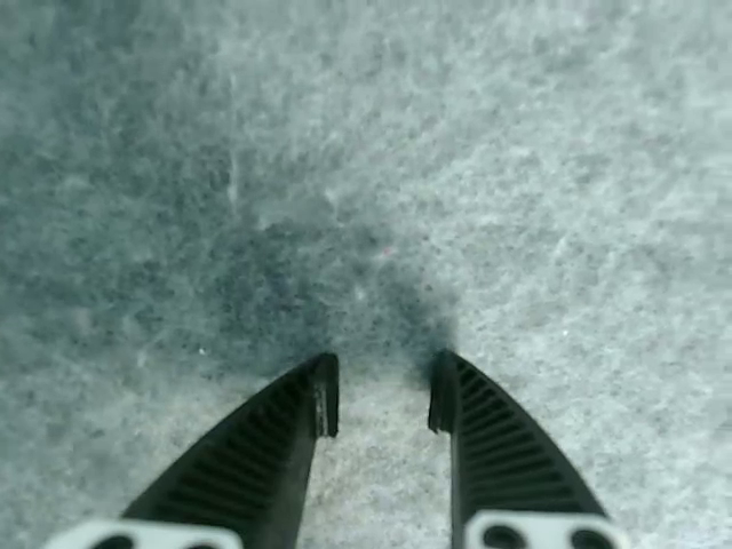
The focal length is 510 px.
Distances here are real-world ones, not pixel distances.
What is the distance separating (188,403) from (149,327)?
0.80 inches

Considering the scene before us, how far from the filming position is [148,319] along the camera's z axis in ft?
0.388

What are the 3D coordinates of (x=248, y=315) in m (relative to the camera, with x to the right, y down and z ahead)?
(-0.029, 0.009, 0.118)

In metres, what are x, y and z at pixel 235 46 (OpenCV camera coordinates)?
(-0.029, -0.047, 0.105)

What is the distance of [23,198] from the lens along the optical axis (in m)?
0.113

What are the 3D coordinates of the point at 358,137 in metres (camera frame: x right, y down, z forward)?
(-0.004, -0.029, 0.109)

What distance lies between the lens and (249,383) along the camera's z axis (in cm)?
12.2

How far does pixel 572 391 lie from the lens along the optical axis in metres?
0.122

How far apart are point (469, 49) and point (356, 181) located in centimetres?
3.5

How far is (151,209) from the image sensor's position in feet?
0.371

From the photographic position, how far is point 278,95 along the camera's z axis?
10.7 cm

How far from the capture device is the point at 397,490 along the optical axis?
129 millimetres

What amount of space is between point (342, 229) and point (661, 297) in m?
0.073

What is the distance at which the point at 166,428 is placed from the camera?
0.124 metres

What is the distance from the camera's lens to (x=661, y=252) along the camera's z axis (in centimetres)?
11.4

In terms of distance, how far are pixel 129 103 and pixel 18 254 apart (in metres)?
0.043

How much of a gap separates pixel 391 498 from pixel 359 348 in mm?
41

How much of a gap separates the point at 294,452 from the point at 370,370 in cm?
3.1
